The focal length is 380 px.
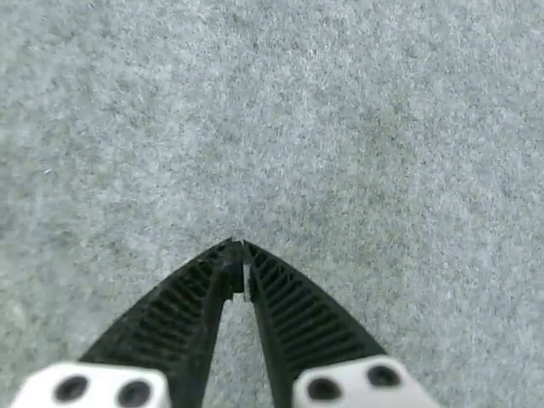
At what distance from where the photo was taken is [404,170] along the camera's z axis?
21.5 cm

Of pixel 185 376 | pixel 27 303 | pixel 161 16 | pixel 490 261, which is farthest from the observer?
pixel 490 261

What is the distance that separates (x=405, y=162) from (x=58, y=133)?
173 millimetres

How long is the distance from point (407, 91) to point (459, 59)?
0.147 ft

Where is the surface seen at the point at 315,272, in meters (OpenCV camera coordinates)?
(0.024, 0.037, 0.192)

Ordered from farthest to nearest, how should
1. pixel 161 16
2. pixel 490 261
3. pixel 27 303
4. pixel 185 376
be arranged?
pixel 490 261, pixel 161 16, pixel 27 303, pixel 185 376

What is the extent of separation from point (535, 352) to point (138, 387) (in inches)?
10.10

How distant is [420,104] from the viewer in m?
0.221

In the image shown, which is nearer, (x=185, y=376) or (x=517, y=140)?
(x=185, y=376)

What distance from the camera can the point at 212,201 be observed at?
177mm

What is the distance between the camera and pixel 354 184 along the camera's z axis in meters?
0.204

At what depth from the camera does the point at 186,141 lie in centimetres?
17.5

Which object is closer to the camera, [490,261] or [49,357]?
[49,357]

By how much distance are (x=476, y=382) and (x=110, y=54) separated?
256 millimetres

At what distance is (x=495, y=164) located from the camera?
0.236 m

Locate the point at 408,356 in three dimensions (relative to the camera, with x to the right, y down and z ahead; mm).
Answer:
(75, 84, 207)

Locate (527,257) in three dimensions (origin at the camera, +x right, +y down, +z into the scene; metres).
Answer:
(0.160, 0.036, 0.239)

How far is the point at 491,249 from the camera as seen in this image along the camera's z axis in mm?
230

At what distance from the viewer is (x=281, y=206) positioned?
18.9 cm

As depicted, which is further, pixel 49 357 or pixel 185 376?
pixel 49 357

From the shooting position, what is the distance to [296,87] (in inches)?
7.75

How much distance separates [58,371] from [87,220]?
0.096 metres

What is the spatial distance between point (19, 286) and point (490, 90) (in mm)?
269
